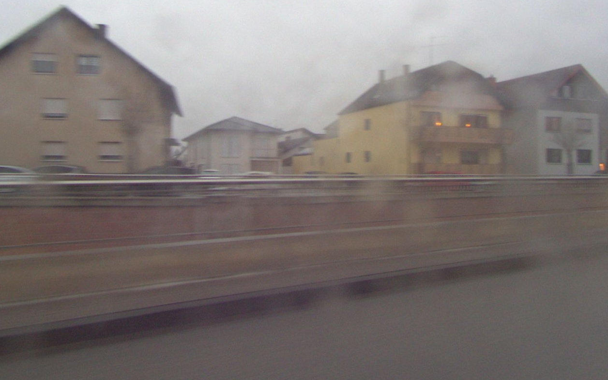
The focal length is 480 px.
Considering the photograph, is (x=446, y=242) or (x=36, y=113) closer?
(x=446, y=242)

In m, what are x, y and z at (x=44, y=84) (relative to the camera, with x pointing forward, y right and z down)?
(28.77, -16.62, -6.45)

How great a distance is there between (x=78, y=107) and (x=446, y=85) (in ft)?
95.7

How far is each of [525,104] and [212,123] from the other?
30.8 m

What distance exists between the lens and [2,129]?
28.4m

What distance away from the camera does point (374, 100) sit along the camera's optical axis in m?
42.9

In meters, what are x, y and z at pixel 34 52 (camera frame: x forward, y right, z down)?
(28.60, -17.23, -8.48)

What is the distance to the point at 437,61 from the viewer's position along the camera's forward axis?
40.7m

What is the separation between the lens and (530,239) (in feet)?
27.4

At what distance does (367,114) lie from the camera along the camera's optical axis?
4372 cm

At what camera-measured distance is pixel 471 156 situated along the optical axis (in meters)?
41.5

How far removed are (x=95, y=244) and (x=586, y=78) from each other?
1823 inches

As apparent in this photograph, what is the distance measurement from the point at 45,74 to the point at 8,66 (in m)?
2.23

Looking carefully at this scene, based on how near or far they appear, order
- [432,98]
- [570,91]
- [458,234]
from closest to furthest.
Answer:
[458,234] < [432,98] < [570,91]

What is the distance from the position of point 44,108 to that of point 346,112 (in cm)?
2772

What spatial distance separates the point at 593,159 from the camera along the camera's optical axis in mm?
46594

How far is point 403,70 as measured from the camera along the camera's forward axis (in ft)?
145

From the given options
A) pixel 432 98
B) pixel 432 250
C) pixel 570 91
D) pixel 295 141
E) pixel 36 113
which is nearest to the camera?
pixel 432 250

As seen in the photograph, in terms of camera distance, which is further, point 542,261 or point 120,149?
point 120,149

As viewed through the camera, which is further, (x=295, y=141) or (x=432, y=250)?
(x=295, y=141)

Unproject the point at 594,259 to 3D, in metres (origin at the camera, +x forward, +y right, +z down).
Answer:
(7.63, 4.29, 0.97)

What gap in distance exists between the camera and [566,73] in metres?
44.5

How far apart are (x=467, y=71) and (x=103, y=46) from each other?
28.0 m
